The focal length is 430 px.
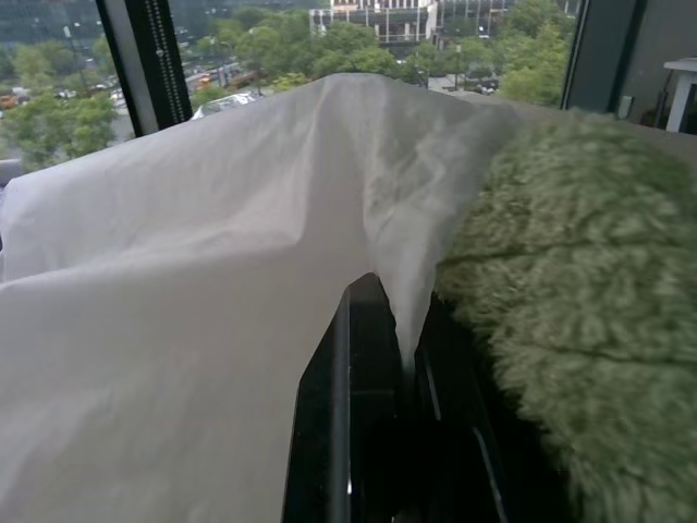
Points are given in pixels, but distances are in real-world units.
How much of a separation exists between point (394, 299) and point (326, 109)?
0.07m

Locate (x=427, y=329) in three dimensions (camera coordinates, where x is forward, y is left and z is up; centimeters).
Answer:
(6.9, -1.3, -1.1)

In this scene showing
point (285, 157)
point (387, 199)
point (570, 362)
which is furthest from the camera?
point (285, 157)

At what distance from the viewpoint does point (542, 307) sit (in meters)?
0.06

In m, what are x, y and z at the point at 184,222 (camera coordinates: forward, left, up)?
(0.154, 0.059, 0.014)

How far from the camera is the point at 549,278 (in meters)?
0.06

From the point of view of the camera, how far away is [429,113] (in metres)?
0.10

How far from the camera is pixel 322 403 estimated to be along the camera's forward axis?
62 millimetres

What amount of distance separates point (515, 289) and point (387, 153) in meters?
0.04

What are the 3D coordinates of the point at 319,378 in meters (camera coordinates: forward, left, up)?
(0.065, 0.004, -0.018)

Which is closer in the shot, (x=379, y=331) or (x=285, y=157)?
(x=379, y=331)

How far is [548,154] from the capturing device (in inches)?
2.69

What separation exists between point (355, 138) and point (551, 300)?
0.07 meters

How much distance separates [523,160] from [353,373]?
0.144ft

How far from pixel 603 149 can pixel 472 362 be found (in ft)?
0.13

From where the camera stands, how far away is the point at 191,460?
103 millimetres

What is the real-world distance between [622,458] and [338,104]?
10.3cm

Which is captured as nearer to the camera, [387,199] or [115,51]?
[387,199]

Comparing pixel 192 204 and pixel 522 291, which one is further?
pixel 192 204

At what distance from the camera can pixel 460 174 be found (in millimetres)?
77

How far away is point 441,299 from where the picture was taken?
0.07 m

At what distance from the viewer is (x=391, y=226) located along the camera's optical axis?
78 millimetres

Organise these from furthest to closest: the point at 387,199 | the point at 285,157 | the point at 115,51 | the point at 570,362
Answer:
the point at 115,51 → the point at 285,157 → the point at 387,199 → the point at 570,362
